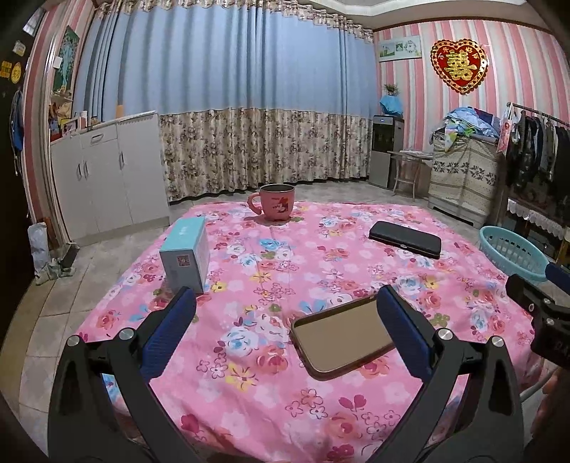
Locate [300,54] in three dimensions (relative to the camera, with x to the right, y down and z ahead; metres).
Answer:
(0.191, -2.094, 2.069)

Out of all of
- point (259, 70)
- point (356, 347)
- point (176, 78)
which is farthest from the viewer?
point (259, 70)

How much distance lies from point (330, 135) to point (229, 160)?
4.486 feet

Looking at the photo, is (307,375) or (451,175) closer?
(307,375)

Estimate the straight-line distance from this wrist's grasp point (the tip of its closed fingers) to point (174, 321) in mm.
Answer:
70

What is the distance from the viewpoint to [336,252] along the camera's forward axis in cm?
36.9

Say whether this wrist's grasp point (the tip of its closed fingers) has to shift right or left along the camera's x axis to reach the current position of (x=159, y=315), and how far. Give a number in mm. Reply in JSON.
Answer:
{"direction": "left", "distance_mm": 52}

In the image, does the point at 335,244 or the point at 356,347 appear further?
the point at 335,244

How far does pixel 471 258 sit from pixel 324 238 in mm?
318

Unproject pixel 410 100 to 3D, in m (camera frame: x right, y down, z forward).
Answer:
(1.719, -1.728, 2.293)

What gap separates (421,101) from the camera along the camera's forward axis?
215.0 centimetres

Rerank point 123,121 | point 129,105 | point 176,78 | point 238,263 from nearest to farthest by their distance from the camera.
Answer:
1. point 238,263
2. point 123,121
3. point 129,105
4. point 176,78

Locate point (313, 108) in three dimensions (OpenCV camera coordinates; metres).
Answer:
(0.356, -1.477, 2.451)

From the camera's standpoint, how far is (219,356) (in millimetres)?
179

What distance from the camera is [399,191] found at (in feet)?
8.672

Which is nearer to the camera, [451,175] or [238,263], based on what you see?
[238,263]

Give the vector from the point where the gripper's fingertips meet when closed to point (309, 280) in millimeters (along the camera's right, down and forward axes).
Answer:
(33, 39, 165)

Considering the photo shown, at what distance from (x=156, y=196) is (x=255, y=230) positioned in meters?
1.423

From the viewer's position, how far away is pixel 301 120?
2454 millimetres

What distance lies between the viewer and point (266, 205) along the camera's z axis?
480 millimetres

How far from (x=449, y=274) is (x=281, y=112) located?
8.142ft

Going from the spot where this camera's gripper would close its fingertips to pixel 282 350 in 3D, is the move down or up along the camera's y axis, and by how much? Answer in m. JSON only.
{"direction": "down", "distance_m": 0.085}

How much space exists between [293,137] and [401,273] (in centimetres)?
248.9

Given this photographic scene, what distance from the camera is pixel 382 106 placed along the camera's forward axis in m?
2.506

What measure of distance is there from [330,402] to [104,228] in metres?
1.888

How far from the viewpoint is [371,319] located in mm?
221

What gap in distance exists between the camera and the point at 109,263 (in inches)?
41.58
